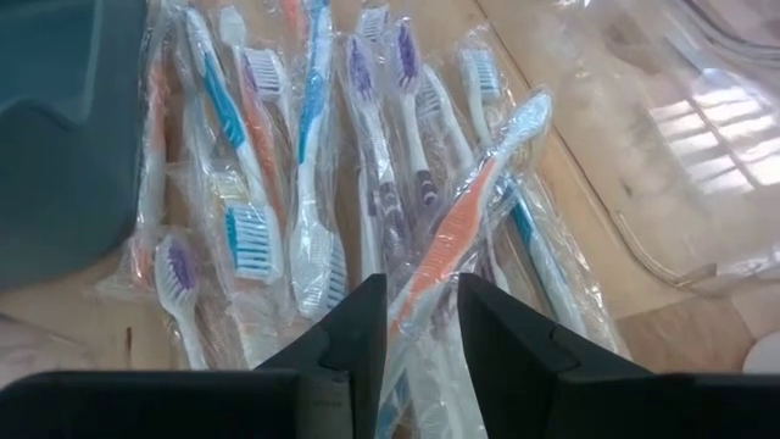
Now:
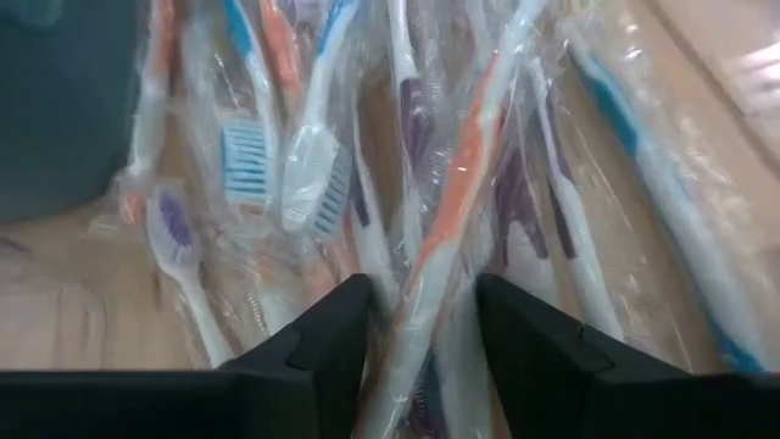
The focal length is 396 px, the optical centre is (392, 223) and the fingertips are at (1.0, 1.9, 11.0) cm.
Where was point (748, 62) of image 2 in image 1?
[615, 172]
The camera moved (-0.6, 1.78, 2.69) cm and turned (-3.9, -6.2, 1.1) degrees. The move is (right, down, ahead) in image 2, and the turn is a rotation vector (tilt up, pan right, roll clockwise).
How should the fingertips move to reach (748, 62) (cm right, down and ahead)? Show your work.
In image 1: (615, 172)
Lens distortion: small
Without the rotation = (615, 172) rotated by (3.9, 6.2, -1.1) degrees = (677, 134)
Shift in y = 134 − 62 = 72 px
Pixels from centre = 134 − 223 = -89 px
Depth = (focal length × move down − pixels from centre × move ahead) / shift = (396 × 1.78 − (-89) × 2.69) / 72 = (704.88 − (-239.41)) / 72 = 944.29 / 72 = 13.1 cm
Right of the camera = (x − centre x) × depth / focal length = (748 − 392) × 13.1 / 396 = 11.8 cm
Down from the camera = (y − centre y) × depth / focal length = (62 − 223) × 13.1 / 396 = -5.3 cm
From the fingertips = (right, down, depth) − fingertips = (11.8, -5.3, 13.1) − (1.0, 1.9, 11.0) = (10.8, -7.2, 2.1) cm
If I closed now, would that point be between the fingertips? no
